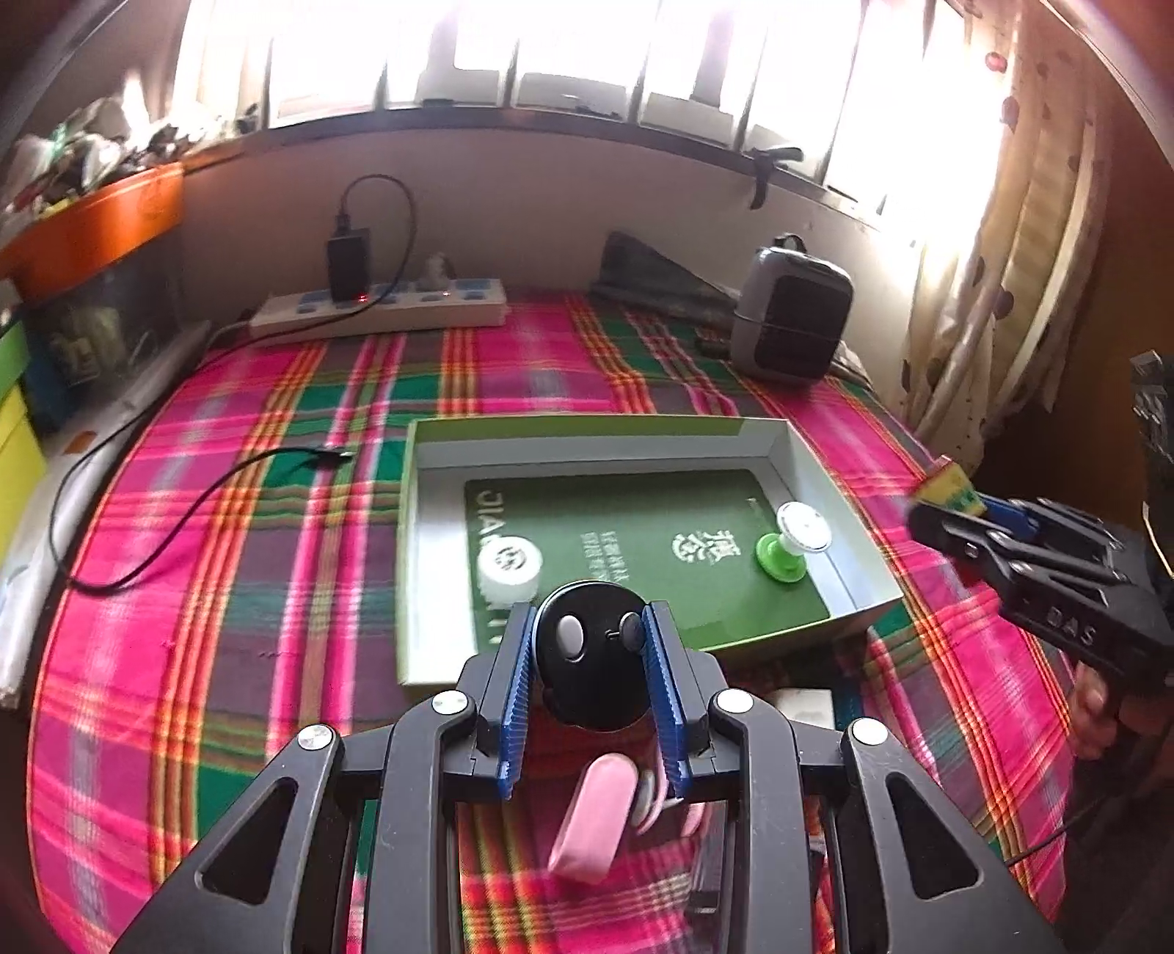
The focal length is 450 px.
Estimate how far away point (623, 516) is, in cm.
24.6
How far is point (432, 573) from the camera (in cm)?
20.1
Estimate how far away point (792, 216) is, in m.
0.466
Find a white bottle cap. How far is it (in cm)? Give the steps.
Position in the image: (507, 561)
Endpoints: (478, 571), (540, 571)
Apparent size = 540 − 478 = 62 px
Actual size ≈ 2.6 cm
Depth = focal length × actual size / apparent size = 450 × 2.6 / 62 = 18.9 cm
